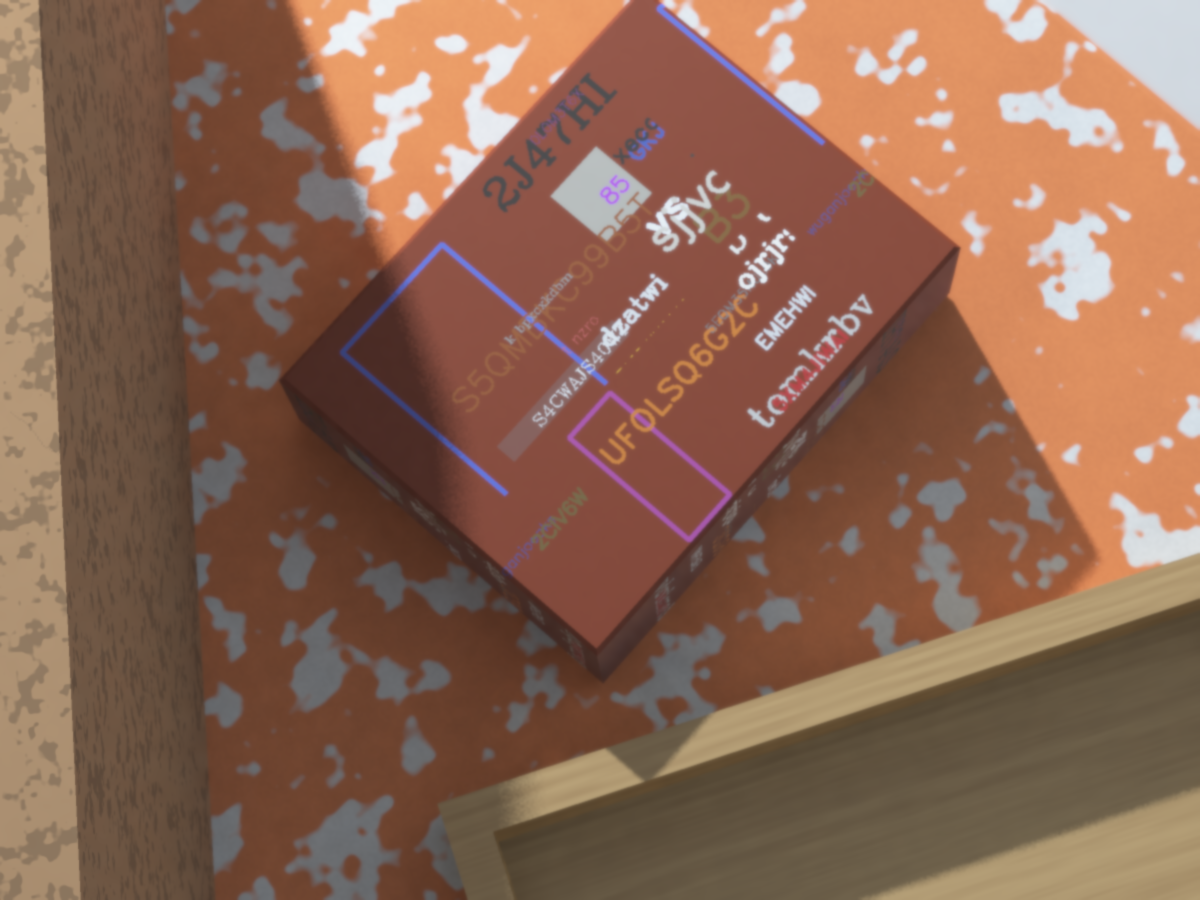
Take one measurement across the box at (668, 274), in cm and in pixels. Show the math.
Real size ≈ 9.0 cm
Edge pixels: (435, 537), (805, 121)
Apparent size = √((805 - 435)² + (537 - 121)²) = 557 px
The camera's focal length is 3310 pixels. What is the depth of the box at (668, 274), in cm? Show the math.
Depth = focal length · real size / apparent size = 3310 · 9.0 / 557 = 53.5 cm
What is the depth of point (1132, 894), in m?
0.531
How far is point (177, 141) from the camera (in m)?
0.570
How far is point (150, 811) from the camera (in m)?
0.481
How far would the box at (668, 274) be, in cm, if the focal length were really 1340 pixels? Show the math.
Depth = focal length · real size / apparent size = 1340 · 9.0 / 557 = 21.7 cm
